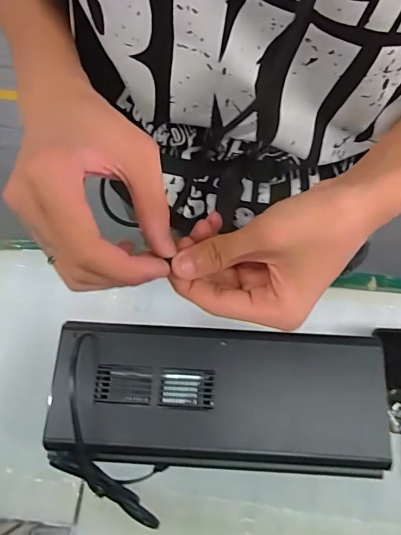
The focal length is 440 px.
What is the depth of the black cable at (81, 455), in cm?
48.2
